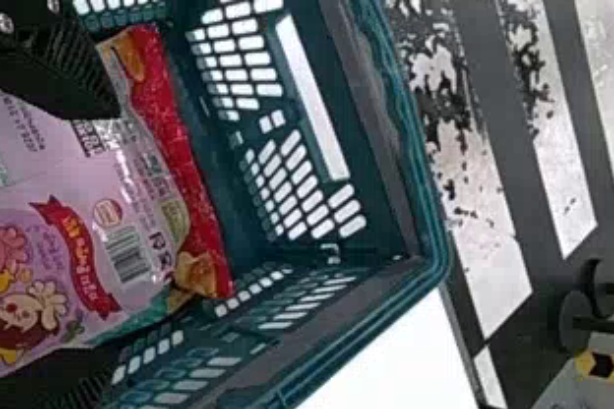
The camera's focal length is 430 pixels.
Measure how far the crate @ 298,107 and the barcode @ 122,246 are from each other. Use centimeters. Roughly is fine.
12
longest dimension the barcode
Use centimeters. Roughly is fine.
3
